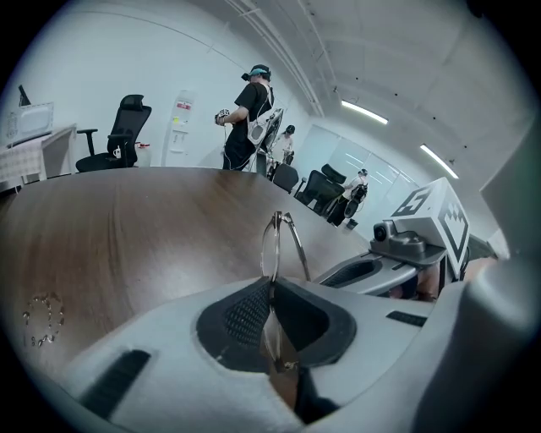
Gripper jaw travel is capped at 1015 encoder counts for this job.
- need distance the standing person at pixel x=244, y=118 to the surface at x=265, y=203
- ~82.8 centimetres
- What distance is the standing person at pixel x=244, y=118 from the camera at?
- Approximately 89.5 centimetres.
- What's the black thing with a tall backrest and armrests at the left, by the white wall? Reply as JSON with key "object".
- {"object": "office chair"}
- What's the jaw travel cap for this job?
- The jaw travel cap is 1015 encoder counts.
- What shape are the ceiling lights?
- Long, thin straight bars
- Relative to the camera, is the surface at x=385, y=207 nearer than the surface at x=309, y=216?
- No.
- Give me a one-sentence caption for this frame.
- A wrist-view shot of a gripper over a brown wooden table in a white room, with people wearing headgear in the background.
